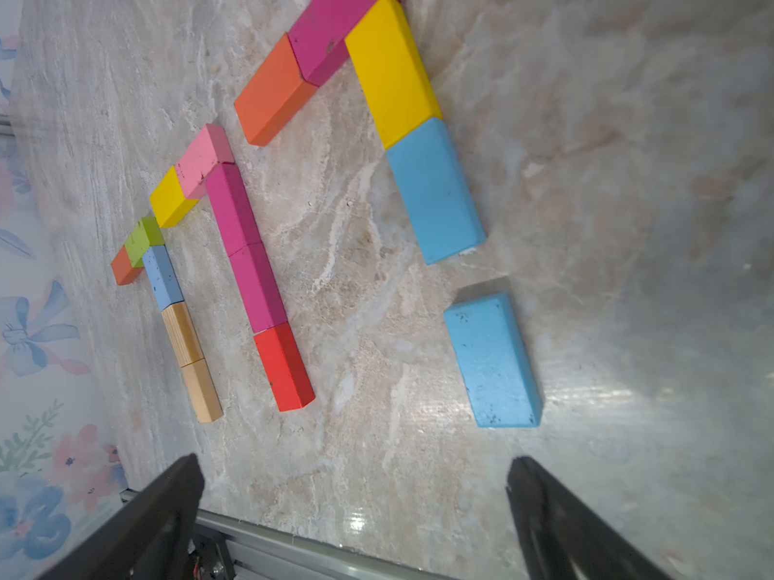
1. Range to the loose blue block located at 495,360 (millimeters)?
152 millimeters
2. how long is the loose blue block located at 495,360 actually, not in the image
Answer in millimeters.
59 millimeters
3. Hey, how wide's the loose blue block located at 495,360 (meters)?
0.03 meters
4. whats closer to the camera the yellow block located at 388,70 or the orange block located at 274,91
the yellow block
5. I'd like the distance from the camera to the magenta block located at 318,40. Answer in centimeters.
18 centimeters
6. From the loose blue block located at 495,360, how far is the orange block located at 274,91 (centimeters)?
19 centimeters
